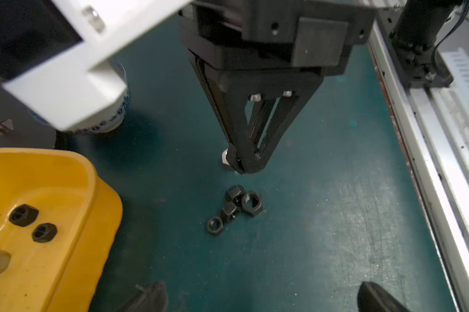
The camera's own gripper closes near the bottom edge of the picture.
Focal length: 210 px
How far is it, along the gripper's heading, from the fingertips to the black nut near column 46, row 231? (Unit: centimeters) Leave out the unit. 10.9
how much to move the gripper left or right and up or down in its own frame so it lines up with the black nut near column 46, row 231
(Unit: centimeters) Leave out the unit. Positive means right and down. [-23.1, 5.8]
